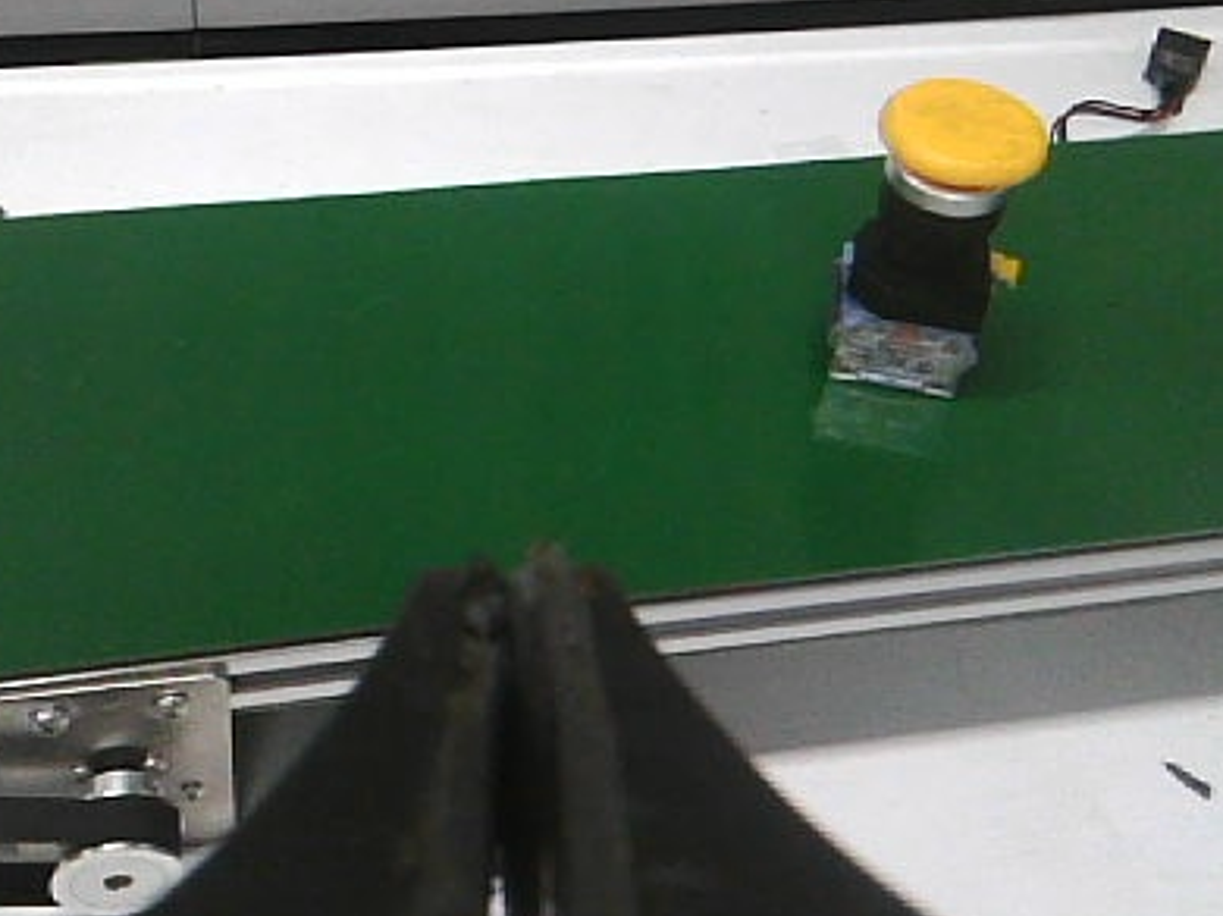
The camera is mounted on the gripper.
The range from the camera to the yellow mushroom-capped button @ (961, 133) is 0.345 m.
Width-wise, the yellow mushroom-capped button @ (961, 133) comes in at 0.037 m.
